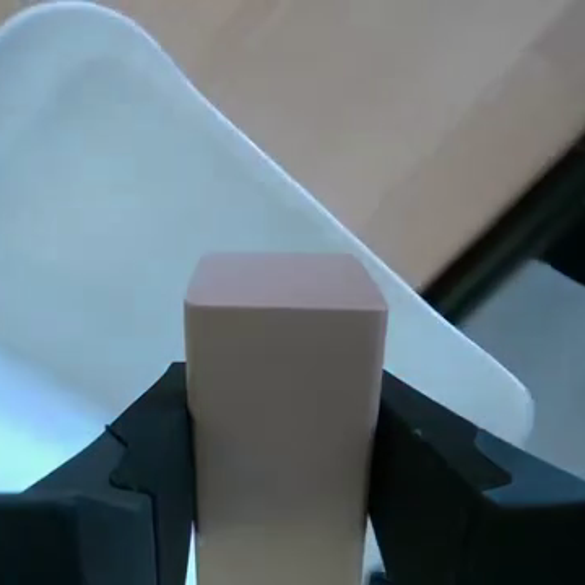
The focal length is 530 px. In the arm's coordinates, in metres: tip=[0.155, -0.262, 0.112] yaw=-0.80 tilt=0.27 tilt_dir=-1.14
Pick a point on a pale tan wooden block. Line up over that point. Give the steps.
Pale tan wooden block: at (281, 390)
Spot straight below the gripper: (266, 390)
Offset right in the image ≈ -0.007 m, ignoring height (the point only appears right of the landing spot because of the viewpoint)
Offset up in the image ≈ 0.018 m
Image right, in the arm's axes = (cos(yaw), sin(yaw)) = (cos(-0.80), sin(-0.80)) = (0.697, -0.717)
Image up, in the arm's axes = (-sin(yaw), cos(yaw)) = (0.717, 0.697)
Move = offset right × image right + offset up × image up = -0.007 × (0.697, -0.717) + 0.018 × (0.717, 0.697) = (0.008, 0.018) m
Target = tip + move = (0.155, -0.262) + (0.008, 0.018) = (0.163, -0.244) m
Length of the move = √(0.008² + 0.018²) = 0.01970 m
Lined up to begin with (within 0.02 m)? 0.01970 < 0.02, so yes
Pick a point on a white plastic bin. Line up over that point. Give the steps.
White plastic bin: at (20, 244)
Spot straight below the gripper: (266, 390)
Offset right in the image ≈ -0.059 m
Offset up in the image ≈ -0.004 m
Image right, in the arm's axes = (cos(yaw), sin(yaw)) = (cos(-0.80), sin(-0.80)) = (0.697, -0.717)
Image up, in the arm's axes = (-sin(yaw), cos(yaw)) = (0.717, 0.697)
Move = offset right × image right + offset up × image up = -0.059 × (0.697, -0.717) + (-0.004) × (0.717, 0.697) = (-0.044, 0.040) m
Target = tip + move = (0.155, -0.262) + (-0.044, 0.040) = (0.111, -0.222) m
Length of the move = √((-0.044)² + 0.040²) = 0.059 m
Lined up to begin with (within 0.02 m)? 0.059 ≥ 0.02, so no
